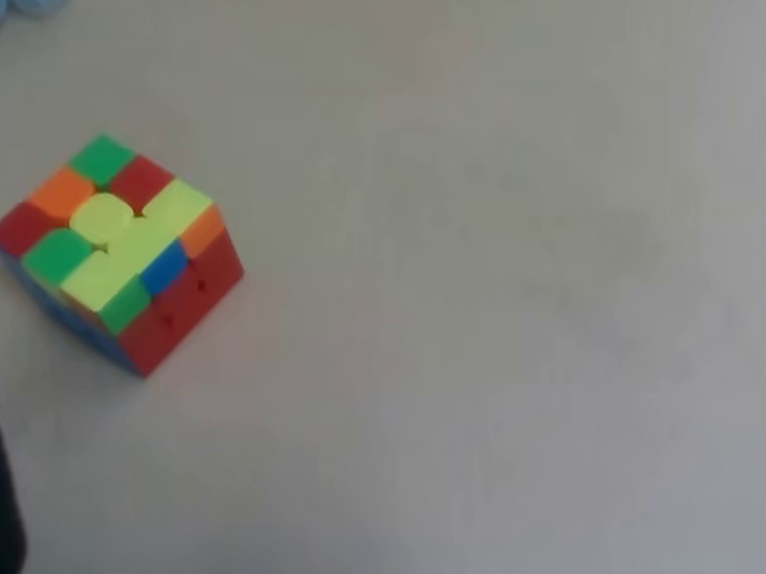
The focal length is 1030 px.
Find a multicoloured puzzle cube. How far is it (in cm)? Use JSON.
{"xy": [118, 247], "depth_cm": 34.9}
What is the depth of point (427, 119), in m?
0.455
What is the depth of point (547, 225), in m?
0.425
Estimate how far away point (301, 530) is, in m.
0.354
